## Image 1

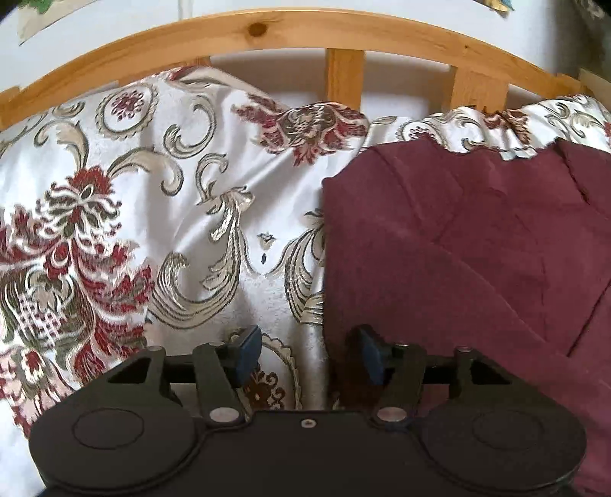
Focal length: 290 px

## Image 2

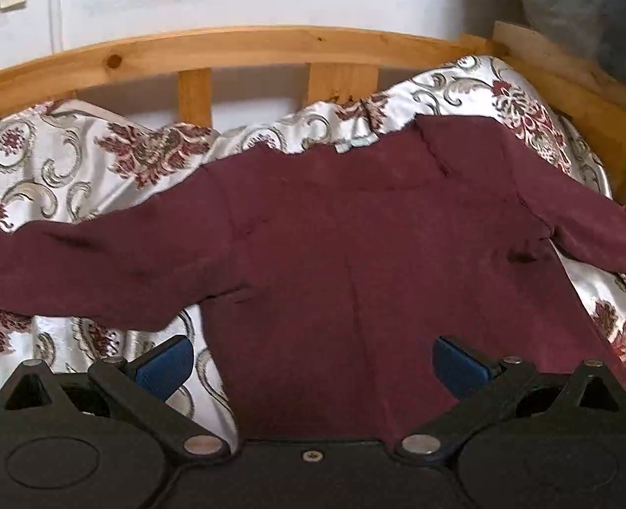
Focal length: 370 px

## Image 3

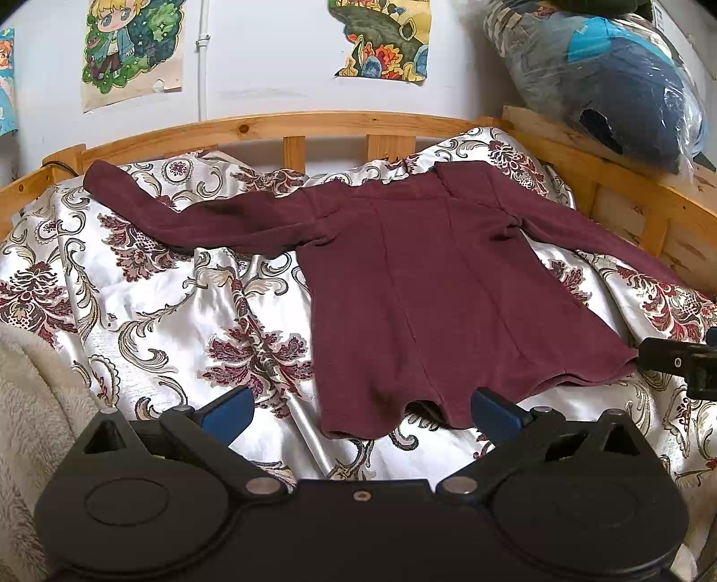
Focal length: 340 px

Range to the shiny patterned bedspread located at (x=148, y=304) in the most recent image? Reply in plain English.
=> Measured from the camera, the shiny patterned bedspread located at (x=148, y=304) in the most recent image is 0.35 meters away.
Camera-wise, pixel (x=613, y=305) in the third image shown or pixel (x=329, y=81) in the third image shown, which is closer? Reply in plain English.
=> From the camera's viewpoint, the closer of pixel (x=613, y=305) in the third image shown and pixel (x=329, y=81) in the third image shown is pixel (x=613, y=305) in the third image shown.
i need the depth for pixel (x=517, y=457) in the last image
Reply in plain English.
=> The camera sees pixel (x=517, y=457) in the last image at a depth of 0.07 meters.
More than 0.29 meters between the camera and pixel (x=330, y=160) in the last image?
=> Yes
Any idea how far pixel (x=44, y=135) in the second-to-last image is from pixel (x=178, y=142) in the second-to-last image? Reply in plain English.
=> The real-world distance between pixel (x=44, y=135) in the second-to-last image and pixel (x=178, y=142) in the second-to-last image is approximately 0.18 meters.
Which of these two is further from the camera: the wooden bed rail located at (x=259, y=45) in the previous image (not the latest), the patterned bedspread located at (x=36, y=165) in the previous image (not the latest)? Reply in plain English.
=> Of the wooden bed rail located at (x=259, y=45) in the previous image (not the latest) and the patterned bedspread located at (x=36, y=165) in the previous image (not the latest), the more distant from the viewpoint is the wooden bed rail.
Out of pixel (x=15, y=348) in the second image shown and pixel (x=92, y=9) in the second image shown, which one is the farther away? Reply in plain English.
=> Between pixel (x=15, y=348) in the second image shown and pixel (x=92, y=9) in the second image shown, the object deeper in the scene is pixel (x=92, y=9) in the second image shown.
